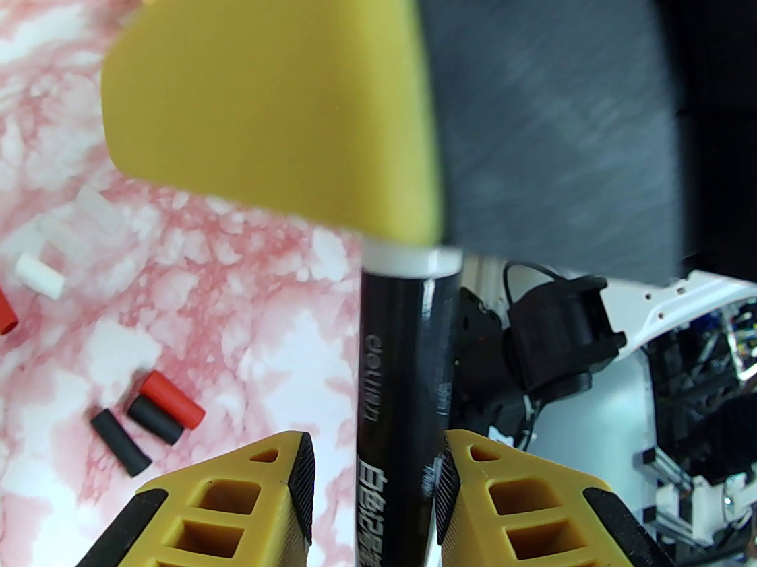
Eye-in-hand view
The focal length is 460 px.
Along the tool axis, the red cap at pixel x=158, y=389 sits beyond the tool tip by 9.3 centimeters.
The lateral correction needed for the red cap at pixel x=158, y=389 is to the left.
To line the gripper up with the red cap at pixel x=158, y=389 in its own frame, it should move 10.6 centimeters to the left and 9.4 centimeters down.
